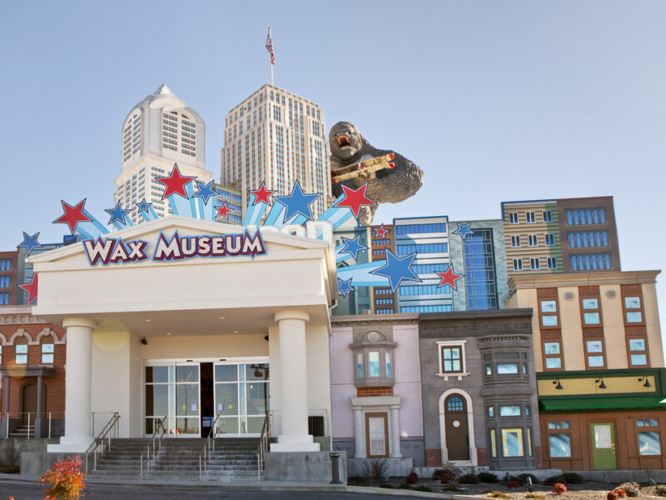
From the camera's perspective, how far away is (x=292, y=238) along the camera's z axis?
87.9 feet

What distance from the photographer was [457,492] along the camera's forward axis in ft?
82.8

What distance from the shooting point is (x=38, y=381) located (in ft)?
109

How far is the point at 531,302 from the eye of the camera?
3356 centimetres

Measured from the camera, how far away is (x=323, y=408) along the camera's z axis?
30.2m

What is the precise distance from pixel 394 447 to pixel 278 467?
25.5 feet

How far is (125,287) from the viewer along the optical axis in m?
27.0

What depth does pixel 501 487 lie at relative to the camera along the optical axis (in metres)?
27.5

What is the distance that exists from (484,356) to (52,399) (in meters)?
19.8

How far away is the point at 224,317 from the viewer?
28031 mm

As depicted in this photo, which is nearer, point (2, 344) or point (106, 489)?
point (106, 489)

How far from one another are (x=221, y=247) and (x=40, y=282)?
6867 millimetres

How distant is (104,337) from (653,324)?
2417cm

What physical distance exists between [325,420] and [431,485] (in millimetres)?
4881

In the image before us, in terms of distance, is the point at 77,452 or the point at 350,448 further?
the point at 350,448

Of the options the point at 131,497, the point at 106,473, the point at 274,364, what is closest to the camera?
the point at 131,497

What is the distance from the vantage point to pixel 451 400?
31.9 meters

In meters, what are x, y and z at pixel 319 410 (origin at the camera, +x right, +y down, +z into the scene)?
(-0.56, 6.53, 29.98)

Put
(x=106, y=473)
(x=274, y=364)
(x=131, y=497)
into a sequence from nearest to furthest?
(x=131, y=497)
(x=106, y=473)
(x=274, y=364)

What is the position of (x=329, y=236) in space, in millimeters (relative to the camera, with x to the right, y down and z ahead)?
(-172, -631, 33812)

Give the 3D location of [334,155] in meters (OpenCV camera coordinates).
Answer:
(0.09, -6.44, 50.19)

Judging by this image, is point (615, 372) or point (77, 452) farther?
point (615, 372)

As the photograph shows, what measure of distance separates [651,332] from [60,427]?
26.8 meters
